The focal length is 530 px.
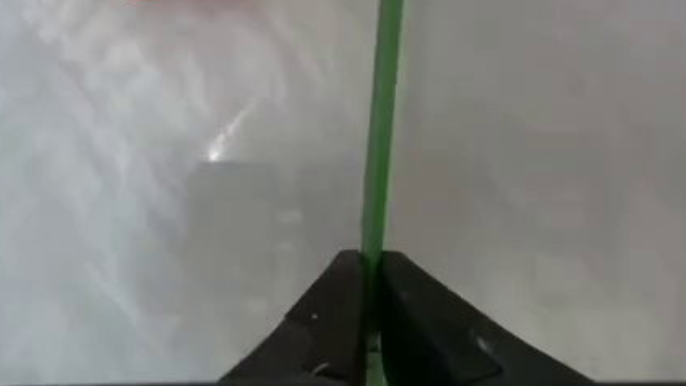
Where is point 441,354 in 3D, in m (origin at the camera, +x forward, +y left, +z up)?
(0.066, -0.012, -0.020)

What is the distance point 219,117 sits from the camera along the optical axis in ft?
0.414

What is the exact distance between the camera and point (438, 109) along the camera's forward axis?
0.401 ft

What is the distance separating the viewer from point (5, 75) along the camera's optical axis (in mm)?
128

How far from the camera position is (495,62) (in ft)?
0.394

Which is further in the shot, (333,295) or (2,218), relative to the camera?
(2,218)

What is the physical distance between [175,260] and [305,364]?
0.079 m

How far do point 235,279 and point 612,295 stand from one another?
90 mm

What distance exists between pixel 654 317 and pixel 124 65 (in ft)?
0.460

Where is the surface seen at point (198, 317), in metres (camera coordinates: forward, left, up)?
(0.134, 0.037, -0.032)

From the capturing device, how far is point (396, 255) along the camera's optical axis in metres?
0.105

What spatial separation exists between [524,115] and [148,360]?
112 mm

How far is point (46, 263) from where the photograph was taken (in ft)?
0.441

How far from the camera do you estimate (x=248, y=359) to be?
64 mm

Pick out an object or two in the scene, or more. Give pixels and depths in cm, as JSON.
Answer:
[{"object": "single thin green stem", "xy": [381, 117], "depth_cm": 12.3}]

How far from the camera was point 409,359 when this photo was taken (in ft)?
0.258

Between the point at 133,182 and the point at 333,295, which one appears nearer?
the point at 333,295
